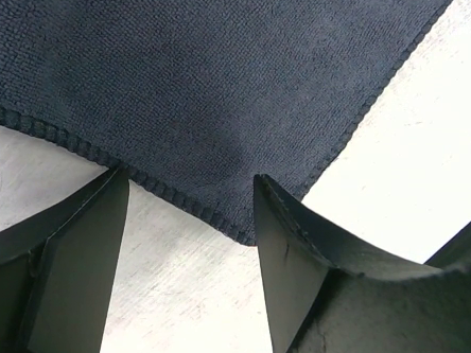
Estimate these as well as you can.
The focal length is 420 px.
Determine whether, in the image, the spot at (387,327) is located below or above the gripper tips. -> below
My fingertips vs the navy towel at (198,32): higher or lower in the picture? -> lower
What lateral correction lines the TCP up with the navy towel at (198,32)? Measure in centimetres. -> 0.3 cm right
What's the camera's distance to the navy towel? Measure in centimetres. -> 13.1 cm
